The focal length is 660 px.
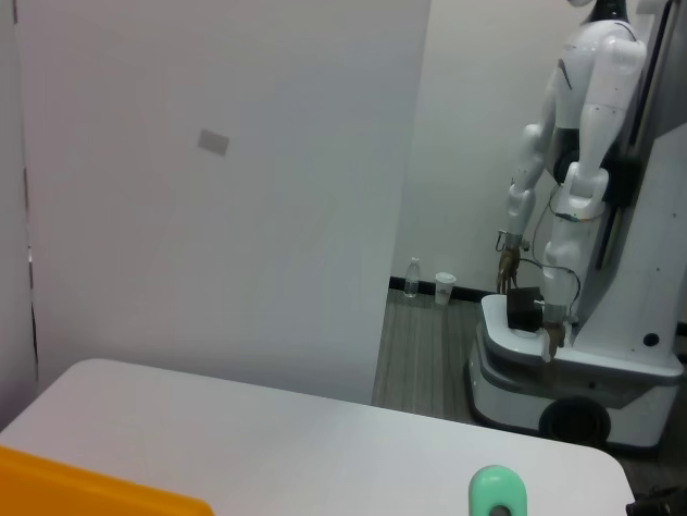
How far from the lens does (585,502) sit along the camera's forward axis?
0.627m

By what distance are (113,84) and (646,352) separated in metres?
1.757

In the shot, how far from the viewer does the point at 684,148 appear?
175.7cm

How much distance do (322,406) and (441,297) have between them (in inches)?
86.40

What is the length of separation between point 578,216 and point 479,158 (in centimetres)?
107.6

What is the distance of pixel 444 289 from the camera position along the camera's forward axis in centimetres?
285.1

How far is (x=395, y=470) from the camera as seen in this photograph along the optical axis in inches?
25.10

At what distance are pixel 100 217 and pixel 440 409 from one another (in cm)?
159.6

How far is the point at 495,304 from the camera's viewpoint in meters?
2.201

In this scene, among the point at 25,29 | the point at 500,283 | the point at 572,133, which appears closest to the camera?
the point at 25,29

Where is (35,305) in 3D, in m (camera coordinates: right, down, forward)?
(-0.356, 0.055, 0.768)

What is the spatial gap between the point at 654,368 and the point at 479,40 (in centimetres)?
134.1

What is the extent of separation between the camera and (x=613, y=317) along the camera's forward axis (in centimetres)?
194.4

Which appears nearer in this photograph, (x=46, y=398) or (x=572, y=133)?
(x=46, y=398)

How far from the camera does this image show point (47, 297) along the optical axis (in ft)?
2.506

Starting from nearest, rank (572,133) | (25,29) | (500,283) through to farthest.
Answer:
(25,29) → (572,133) → (500,283)

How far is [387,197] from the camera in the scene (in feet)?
2.321

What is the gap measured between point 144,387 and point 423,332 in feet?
6.413

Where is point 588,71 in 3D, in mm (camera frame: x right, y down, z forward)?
(632, -482, 1734)

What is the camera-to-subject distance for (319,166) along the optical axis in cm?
69.8

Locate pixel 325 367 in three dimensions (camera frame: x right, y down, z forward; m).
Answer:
(-0.021, 0.130, 0.784)

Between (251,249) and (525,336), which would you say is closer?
(251,249)

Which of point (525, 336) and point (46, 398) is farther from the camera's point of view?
point (525, 336)
